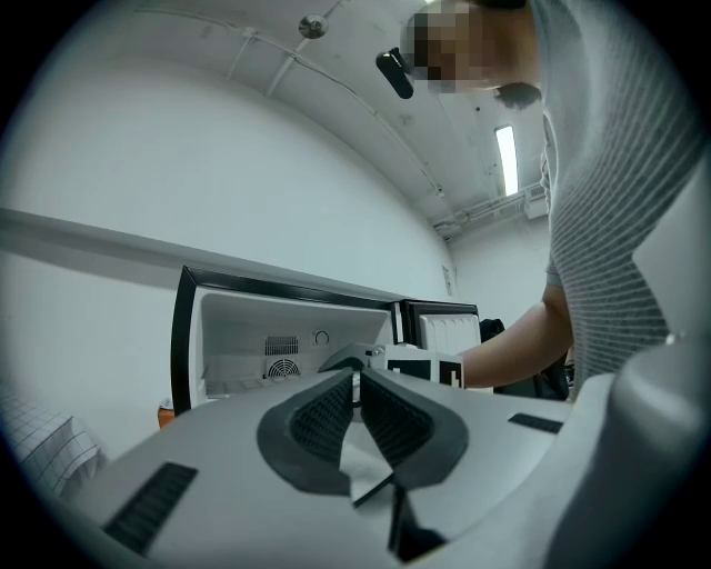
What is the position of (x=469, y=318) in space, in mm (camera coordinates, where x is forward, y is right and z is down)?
(520, 398, 125)

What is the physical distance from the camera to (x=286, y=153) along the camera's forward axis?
0.964 m

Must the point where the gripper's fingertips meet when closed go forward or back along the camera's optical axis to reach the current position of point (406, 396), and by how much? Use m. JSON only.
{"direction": "back", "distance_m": 0.043}

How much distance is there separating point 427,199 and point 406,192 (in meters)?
0.389

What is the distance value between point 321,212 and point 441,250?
2627mm

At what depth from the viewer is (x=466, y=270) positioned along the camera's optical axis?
3.072 meters

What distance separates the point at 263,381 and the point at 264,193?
924mm

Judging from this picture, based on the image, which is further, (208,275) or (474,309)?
(474,309)

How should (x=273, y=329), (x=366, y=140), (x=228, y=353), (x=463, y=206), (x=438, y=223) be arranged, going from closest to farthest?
(x=228, y=353), (x=273, y=329), (x=366, y=140), (x=463, y=206), (x=438, y=223)

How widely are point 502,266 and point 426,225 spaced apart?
67.05 inches

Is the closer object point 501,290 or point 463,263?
point 501,290

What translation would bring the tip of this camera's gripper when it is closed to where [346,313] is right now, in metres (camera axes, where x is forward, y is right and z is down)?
(0.241, -0.030, 0.013)

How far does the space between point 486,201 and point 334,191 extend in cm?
284.5

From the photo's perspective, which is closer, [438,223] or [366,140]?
[366,140]

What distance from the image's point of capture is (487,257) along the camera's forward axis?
9.158 feet

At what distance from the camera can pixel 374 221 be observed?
152.7 cm

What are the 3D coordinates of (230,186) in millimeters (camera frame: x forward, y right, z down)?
(672, -650, -501)

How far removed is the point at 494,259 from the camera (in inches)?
105.32

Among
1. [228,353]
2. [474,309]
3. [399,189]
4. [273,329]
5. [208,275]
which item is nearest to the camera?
[208,275]

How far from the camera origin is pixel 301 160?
1.053 meters

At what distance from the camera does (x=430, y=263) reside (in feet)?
7.586

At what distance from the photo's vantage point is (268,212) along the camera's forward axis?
80.7 centimetres

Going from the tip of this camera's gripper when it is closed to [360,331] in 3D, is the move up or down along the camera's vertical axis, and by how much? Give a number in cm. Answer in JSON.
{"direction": "down", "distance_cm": 8.0}

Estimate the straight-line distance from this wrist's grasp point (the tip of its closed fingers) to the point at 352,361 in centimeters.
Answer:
13.2

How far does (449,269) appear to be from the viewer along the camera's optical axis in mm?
2987

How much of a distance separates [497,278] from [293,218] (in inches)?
136.28

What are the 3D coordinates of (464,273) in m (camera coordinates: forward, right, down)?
(3.078, 2.218, -0.186)
